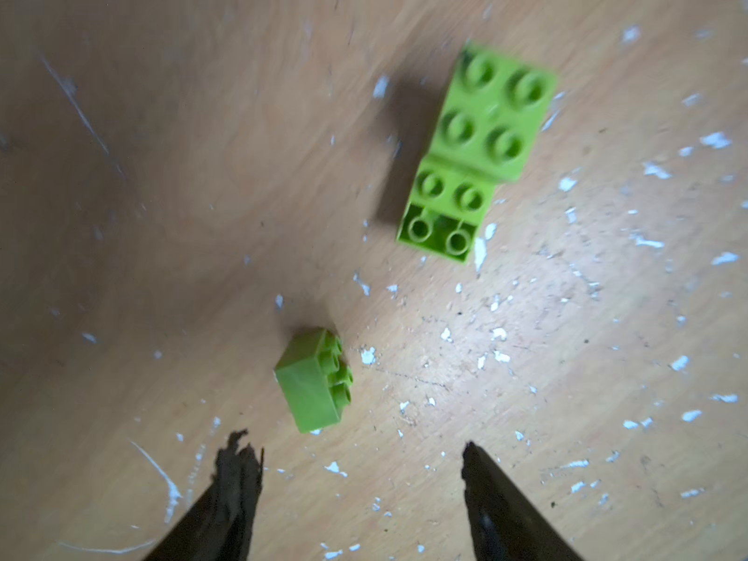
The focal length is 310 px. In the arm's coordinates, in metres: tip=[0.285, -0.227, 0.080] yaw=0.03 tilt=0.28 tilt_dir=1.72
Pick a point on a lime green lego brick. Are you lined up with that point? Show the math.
Lime green lego brick: pixel (500, 92)
Going straight down, the gripper lands at: (359, 360)
Error right in the picture ≈ 0.047 m
Error up in the picture ≈ 0.106 m
Picture right, in the arm's axes = (cos(yaw), sin(yaw)) = (cos(0.03), sin(0.03)) = (1.000, 0.030)
Picture up, in the arm's axes = (-sin(yaw), cos(yaw)) = (-0.030, 1.000)
Move = error right × picture right + error up × picture up = 0.047 × (1.000, 0.030) + 0.106 × (-0.030, 1.000) = (0.044, 0.107) m
Target = tip + move = (0.285, -0.227) + (0.044, 0.107) = (0.329, -0.120) m
Distance to move = √(0.044² + 0.107²) = 0.116 m
Lined up (within 0.02 m)? 0.116 ≥ 0.02, so no
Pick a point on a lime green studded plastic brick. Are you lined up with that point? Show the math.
Lime green studded plastic brick: pixel (313, 377)
Going straight down, the gripper lands at: (359, 360)
Error right in the picture ≈ -0.020 m
Error up in the picture ≈ 0.005 m (measured in the arm's xy plane; from this camera angle, the point appears below the landing spot)
Picture right, in the arm's axes = (cos(yaw), sin(yaw)) = (cos(0.03), sin(0.03)) = (1.000, 0.030)
Picture up, in the arm's axes = (-sin(yaw), cos(yaw)) = (-0.030, 1.000)
Move = error right × picture right + error up × picture up = -0.020 × (1.000, 0.030) + 0.005 × (-0.030, 1.000) = (-0.020, 0.004) m
Target = tip + move = (0.285, -0.227) + (-0.020, 0.004) = (0.265, -0.223) m
Distance to move = √((-0.020)² + 0.004²) = 0.02040 m
Lined up (within 0.02 m)? 0.02040 ≥ 0.02, so no
